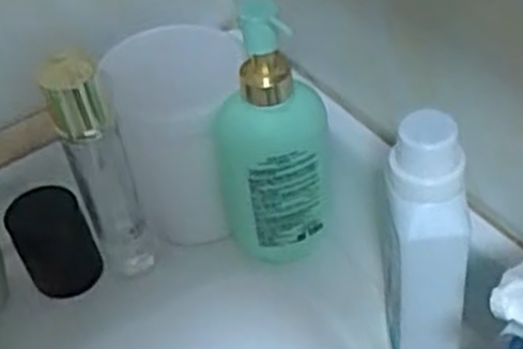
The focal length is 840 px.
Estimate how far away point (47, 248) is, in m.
0.641
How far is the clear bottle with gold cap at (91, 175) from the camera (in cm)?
62.6
